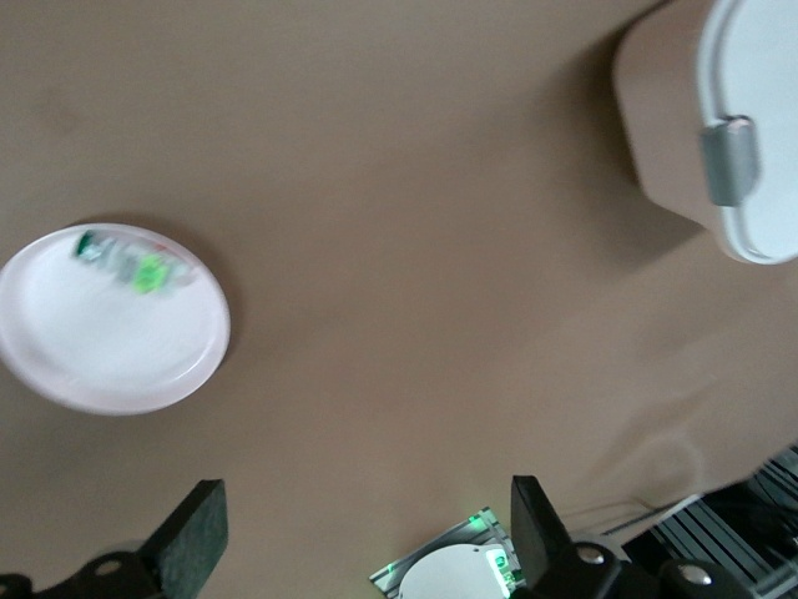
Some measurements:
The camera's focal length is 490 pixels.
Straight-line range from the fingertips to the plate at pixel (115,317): 380 mm.
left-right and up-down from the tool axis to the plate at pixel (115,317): Left: 255 mm, up: 26 mm.
